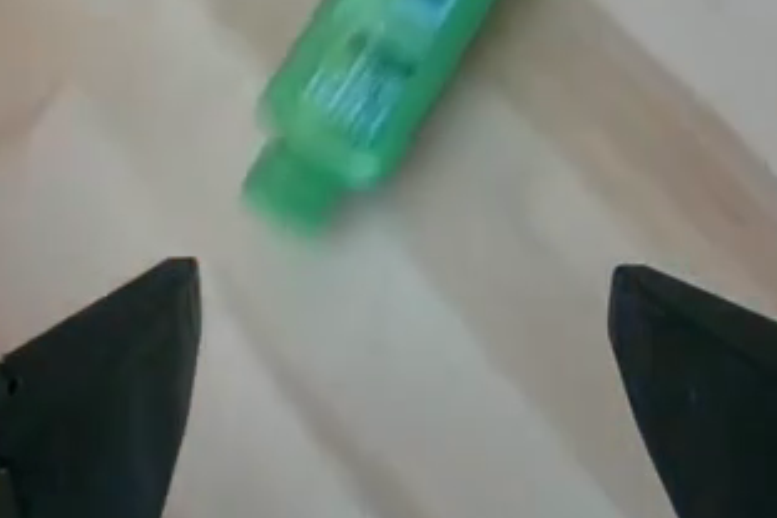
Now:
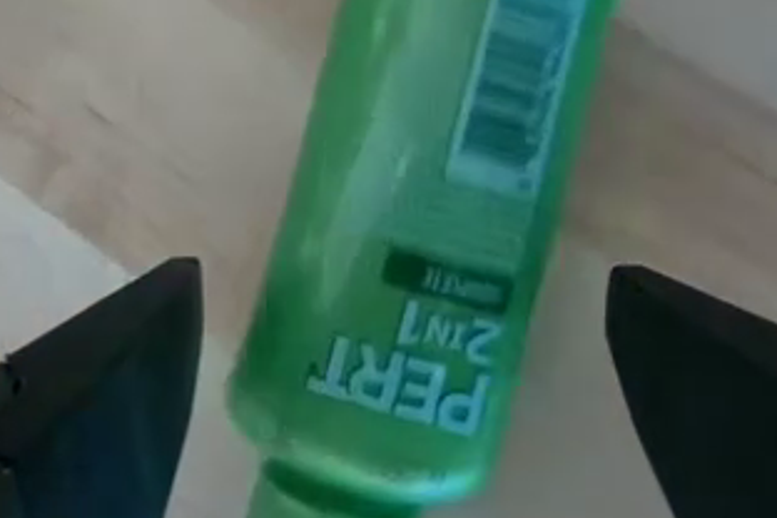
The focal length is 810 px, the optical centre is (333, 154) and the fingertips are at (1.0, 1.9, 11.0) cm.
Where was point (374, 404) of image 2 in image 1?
[326, 105]
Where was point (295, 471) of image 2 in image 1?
[283, 139]
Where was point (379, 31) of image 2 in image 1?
out of view
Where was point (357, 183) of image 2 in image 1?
out of view
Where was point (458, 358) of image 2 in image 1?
[376, 94]
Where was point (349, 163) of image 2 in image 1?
out of view
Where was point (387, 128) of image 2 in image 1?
out of view
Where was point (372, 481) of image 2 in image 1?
[321, 156]
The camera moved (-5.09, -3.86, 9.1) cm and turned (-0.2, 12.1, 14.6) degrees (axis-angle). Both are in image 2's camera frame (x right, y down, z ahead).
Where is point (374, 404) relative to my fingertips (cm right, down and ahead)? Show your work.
Same point in image 1: (326, 105)
Lens distortion: small
With the camera's turn undone = (326, 105) rotated by (0.2, -12.1, -14.6) degrees = (141, 126)
Parallax in y = 126 - 404 = -278 px
Pixels from centre = 126 - 154 = -28 px
Depth = (focal length · move down - pixels from centre · move ahead) / parallax = (810 · (-3.86) - (-28) · 9.1) / (-278) = (-3126.6 - (-254.8)) / (-278) = -2871.8 / (-278) = 10.3 cm
Right of the camera = (x - centre x) · depth / focal length = (374 - 333) · 10.3 / 810 = 0.5 cm
Down from the camera = (y - centre y) · depth / focal length = (404 - 154) · 10.3 / 810 = 3.2 cm
Offset = (right, down, depth) - fingertips = (0.5, 3.2, 10.3) - (1.0, 1.9, 11.0) = (-0.5, 1.3, -0.7) cm
Would the fingertips close on that exact spot? maybe
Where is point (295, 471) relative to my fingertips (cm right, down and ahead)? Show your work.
Same point in image 1: (283, 139)
Lens distortion: small
With the camera's turn undone = (283, 139) rotated by (0.2, -12.1, -14.6) degrees = (106, 171)
Parallax in y = 171 - 471 = -300 px
Pixels from centre = 171 - 154 = 17 px
Depth = (focal length · move down - pixels from centre · move ahead) / parallax = (810 · (-3.86) - 17 · 9.1) / (-300) = (-3126.6 - 154.7) / (-300) = -3281.3 / (-300) = 10.9 cm
Right of the camera = (x - centre x) · depth / focal length = (295 - 333) · 10.9 / 810 = -0.5 cm
Down from the camera = (y - centre y) · depth / focal length = (471 - 154) · 10.9 / 810 = 4.3 cm
Offset = (right, down, depth) - fingertips = (-0.5, 4.3, 10.9) - (1.0, 1.9, 11.0) = (-1.5, 2.4, -0.1) cm
Would the fingertips close on that exact spot? no
